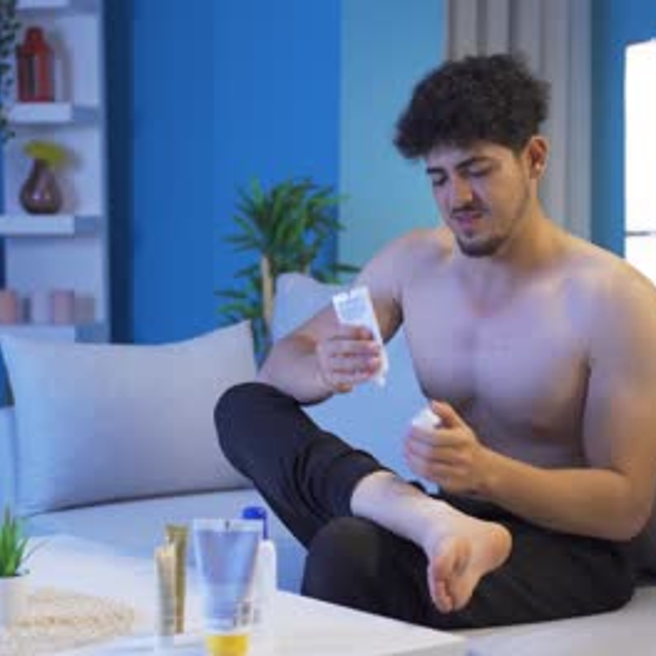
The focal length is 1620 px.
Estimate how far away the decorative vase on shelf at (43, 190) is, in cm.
507.4
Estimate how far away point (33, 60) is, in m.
5.08
